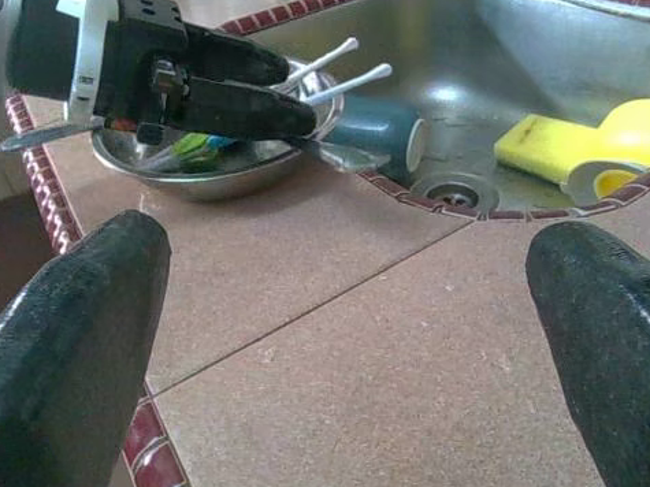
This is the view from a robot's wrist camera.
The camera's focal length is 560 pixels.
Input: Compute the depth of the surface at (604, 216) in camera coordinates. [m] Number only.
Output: 0.252
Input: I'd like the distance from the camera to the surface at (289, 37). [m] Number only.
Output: 0.571
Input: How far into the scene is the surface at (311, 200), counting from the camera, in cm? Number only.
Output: 29.0
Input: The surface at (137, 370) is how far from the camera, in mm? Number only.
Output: 86
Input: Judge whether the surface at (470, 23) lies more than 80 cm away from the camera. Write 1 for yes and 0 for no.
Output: 0
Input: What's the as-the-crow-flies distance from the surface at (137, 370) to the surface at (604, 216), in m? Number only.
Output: 0.230
